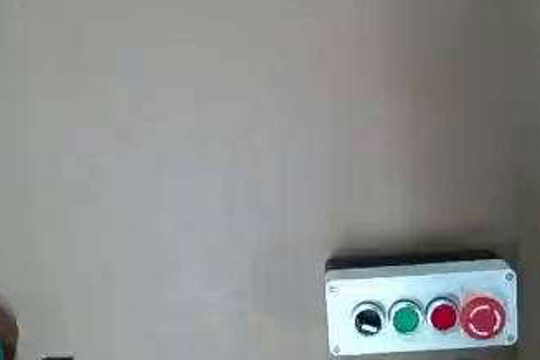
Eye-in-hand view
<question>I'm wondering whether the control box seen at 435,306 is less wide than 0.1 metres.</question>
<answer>yes</answer>
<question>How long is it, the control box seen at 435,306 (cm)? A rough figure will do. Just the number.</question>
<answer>17</answer>
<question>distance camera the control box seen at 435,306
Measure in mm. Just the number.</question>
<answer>562</answer>
